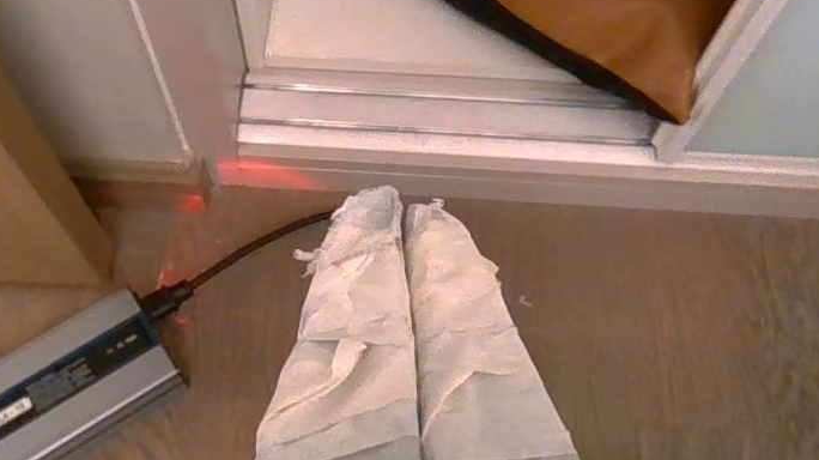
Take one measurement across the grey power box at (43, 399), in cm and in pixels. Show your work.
Actual size: about 10.2 cm
Edges: (15, 351), (72, 449)
Size in pixels = sqrt((72 - 15)^2 + (449 - 351)^2) = 113 px
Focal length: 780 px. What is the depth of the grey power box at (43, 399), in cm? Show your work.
Depth = focal length * actual size / size in pixels = 780 * 10.2 / 113 = 70.4 cm
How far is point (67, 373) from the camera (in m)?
0.673
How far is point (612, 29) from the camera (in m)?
0.656
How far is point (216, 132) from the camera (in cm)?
72.1
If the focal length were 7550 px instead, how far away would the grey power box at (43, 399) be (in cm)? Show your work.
Depth = focal length * actual size / size in pixels = 7550 * 10.2 / 113 = 681.5 cm
